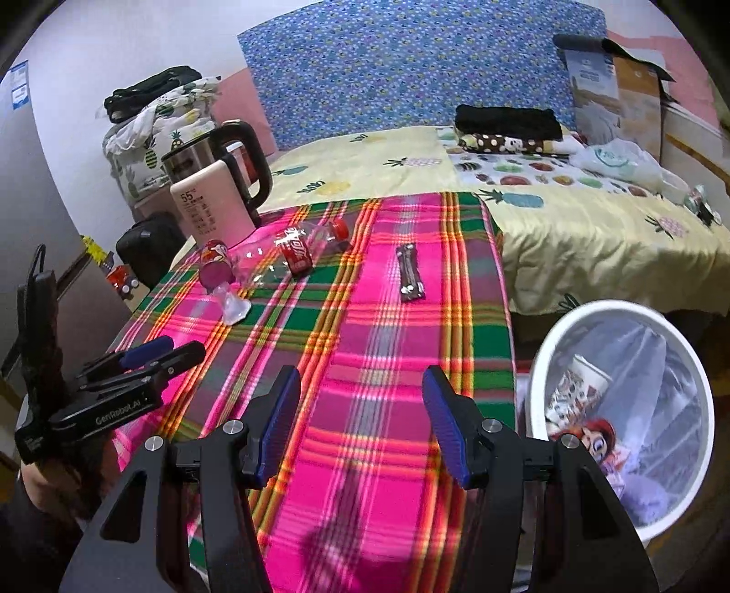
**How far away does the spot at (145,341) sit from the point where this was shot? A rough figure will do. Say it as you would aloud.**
thirty-four centimetres

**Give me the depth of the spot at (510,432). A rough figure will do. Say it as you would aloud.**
seven centimetres

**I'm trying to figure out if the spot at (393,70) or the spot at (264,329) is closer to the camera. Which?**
the spot at (264,329)

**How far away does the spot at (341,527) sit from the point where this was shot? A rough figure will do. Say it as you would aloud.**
fourteen centimetres

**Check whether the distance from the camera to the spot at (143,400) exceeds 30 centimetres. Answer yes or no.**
no

